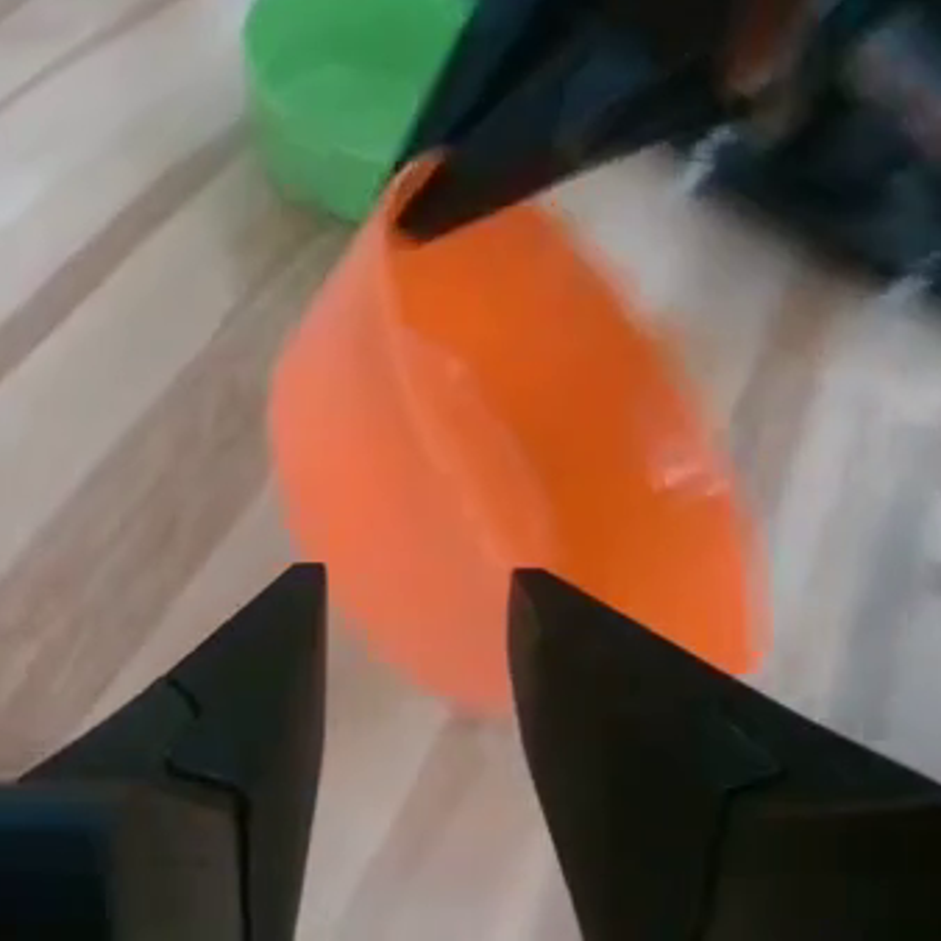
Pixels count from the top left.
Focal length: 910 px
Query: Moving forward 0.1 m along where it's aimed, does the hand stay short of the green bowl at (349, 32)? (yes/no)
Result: Yes.
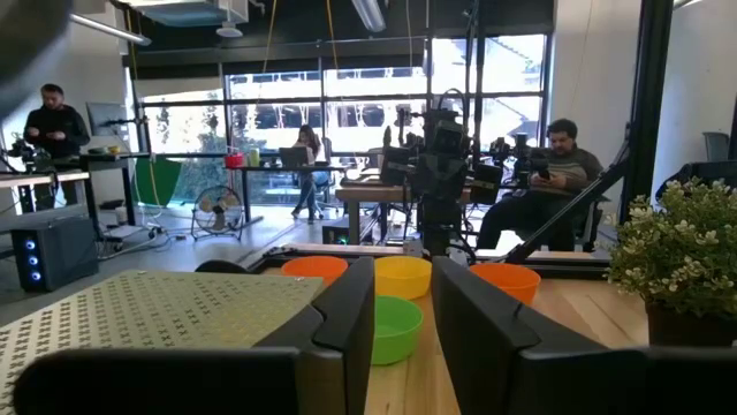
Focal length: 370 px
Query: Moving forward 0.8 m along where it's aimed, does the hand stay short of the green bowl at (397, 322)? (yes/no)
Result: No.
